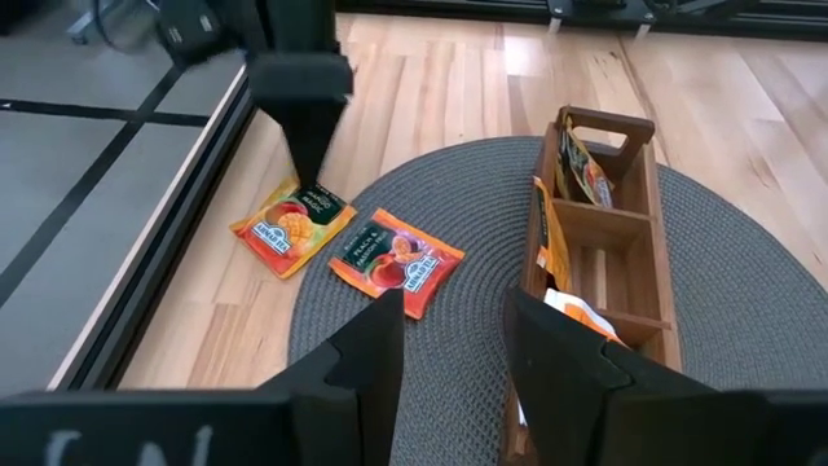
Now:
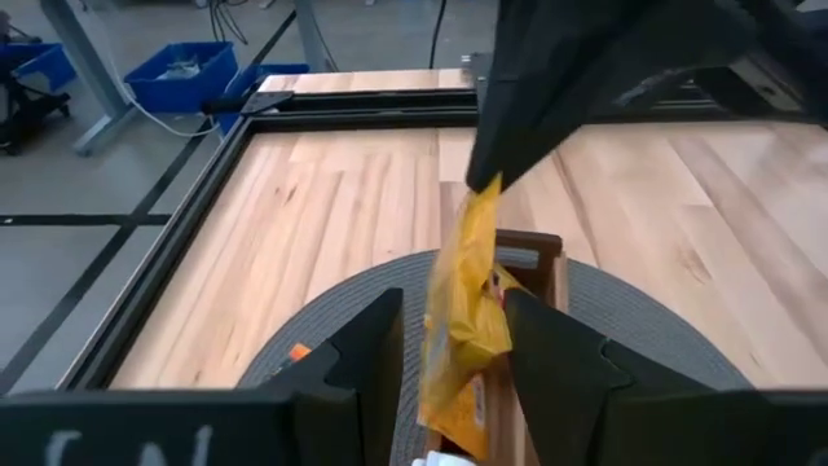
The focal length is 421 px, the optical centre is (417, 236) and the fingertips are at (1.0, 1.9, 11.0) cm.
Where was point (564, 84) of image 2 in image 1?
out of view
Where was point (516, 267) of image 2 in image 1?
[599, 152]
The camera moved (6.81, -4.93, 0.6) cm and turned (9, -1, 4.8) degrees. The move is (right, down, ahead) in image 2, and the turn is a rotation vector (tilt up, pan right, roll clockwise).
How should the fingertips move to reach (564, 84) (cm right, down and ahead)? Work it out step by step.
Match in image 1: out of view, so can't triangulate
Depth ~ 12.4 cm
Right of the camera = (x - centre x) * depth / focal length = (564 - 417) * 12.4 / 421 = 4.3 cm
Down from the camera = (y - centre y) * depth / focal length = (84 - 236) * 12.4 / 421 = -4.5 cm
Offset = (right, down, depth) - fingertips = (4.3, -4.5, 12.4) - (1.0, 1.9, 11.0) = (3.3, -6.4, 1.4) cm
Would the fingertips close on that exact spot? no
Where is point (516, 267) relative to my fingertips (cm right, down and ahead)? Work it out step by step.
Match in image 1: (599, 152)
Lens distortion: small
Corrected for the turn = (599, 152) rotated by (-9, 1, -4.8) degrees = (599, 204)
Disparity in x = 599 - 516 = 83 px
Pixels from centre = 599 - 417 = 182 px
Depth = (focal length * move right - pixels from centre * move ahead) / disparity = (421 * 6.81 - 182 * 0.6) / 83 = (2867.01 - 109.2) / 83 = 2757.81 / 83 = 33.2 cm
Right of the camera = (x - centre x) * depth / focal length = (516 - 417) * 33.2 / 421 = 7.8 cm
Down from the camera = (y - centre y) * depth / focal length = (267 - 236) * 33.2 / 421 = 2.4 cm
Offset = (right, down, depth) - fingertips = (7.8, 2.4, 33.2) - (1.0, 1.9, 11.0) = (6.8, 0.5, 22.2) cm
Would the fingertips close on that exact spot? no
